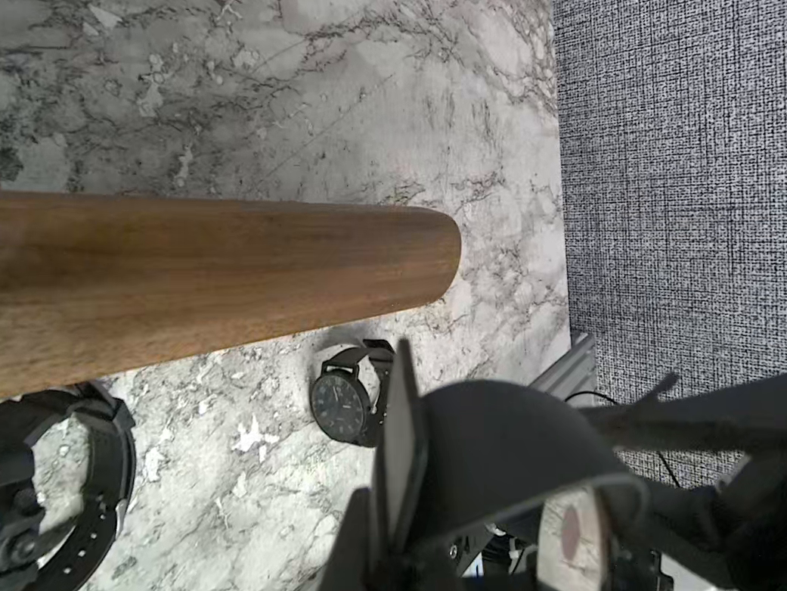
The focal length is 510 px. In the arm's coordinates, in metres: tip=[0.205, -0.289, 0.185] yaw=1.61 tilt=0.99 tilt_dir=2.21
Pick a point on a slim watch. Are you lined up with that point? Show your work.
Slim watch: pixel (348, 401)
Spot straight below the gripper: (43, 370)
Offset right in the image ≈ 0.146 m
Offset up in the image ≈ -0.040 m
Image right, in the arm's axes = (cos(yaw), sin(yaw)) = (cos(1.61), sin(1.61)) = (-0.039, 0.999)
Image up, in the arm's axes = (-sin(yaw), cos(yaw)) = (-0.999, -0.039)
Move = offset right × image right + offset up × image up = 0.146 × (-0.039, 0.999) + (-0.040) × (-0.999, -0.039) = (0.034, 0.147) m
Goal = tip + move = (0.205, -0.289) + (0.034, 0.147) = (0.239, -0.142) m
Distance to move = √(0.034² + 0.147²) = 0.151 m
Lined up (within 0.02 m)? 0.151 ≥ 0.02, so no
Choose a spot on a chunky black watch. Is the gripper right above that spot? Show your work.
Chunky black watch: pixel (13, 515)
Spot straight below the gripper: (43, 370)
Offset right in the image ≈ -0.023 m
Offset up in the image ≈ -0.028 m
Image right, in the arm's axes = (cos(yaw), sin(yaw)) = (cos(1.61), sin(1.61)) = (-0.039, 0.999)
Image up, in the arm's axes = (-sin(yaw), cos(yaw)) = (-0.999, -0.039)
Move = offset right × image right + offset up × image up = -0.023 × (-0.039, 0.999) + (-0.028) × (-0.999, -0.039) = (0.029, -0.022) m
Goal = tip + move = (0.205, -0.289) + (0.029, -0.022) = (0.234, -0.311) m
Distance to move = √(0.029² + (-0.022)²) = 0.036 m
Lined up (within 0.02 m)? 0.036 ≥ 0.02, so no
